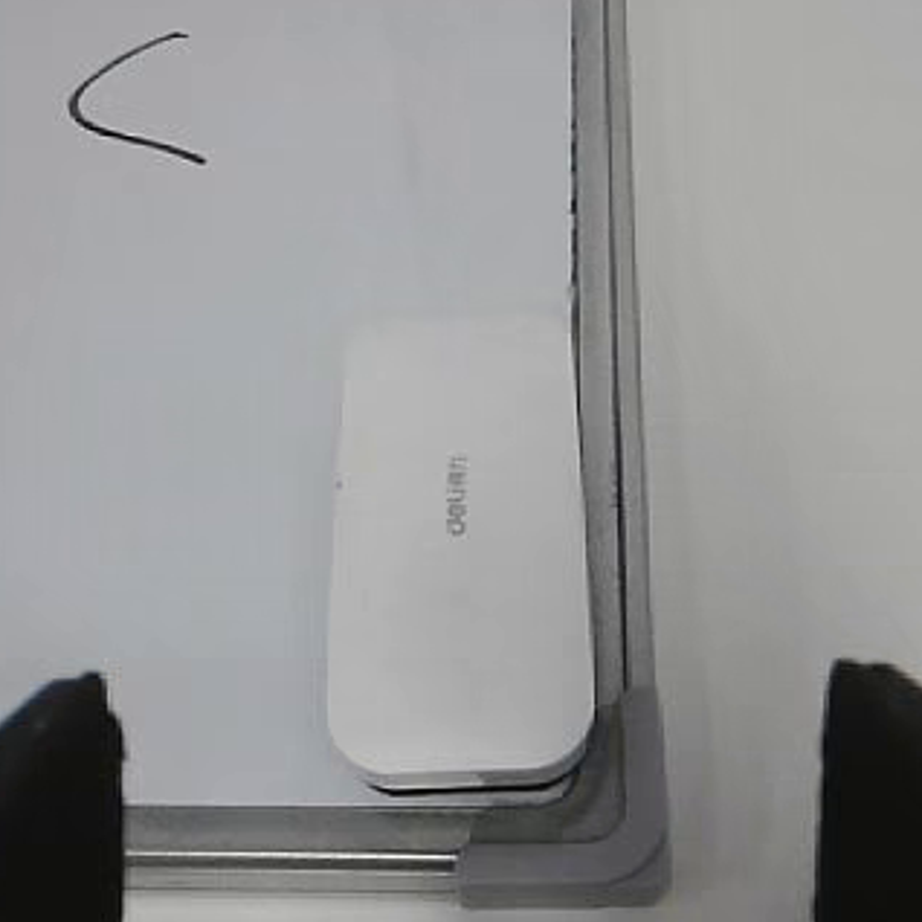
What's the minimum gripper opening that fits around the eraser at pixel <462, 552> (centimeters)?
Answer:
approximately 6.2 centimeters
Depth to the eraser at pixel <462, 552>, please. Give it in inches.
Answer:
approximately 13.9 inches
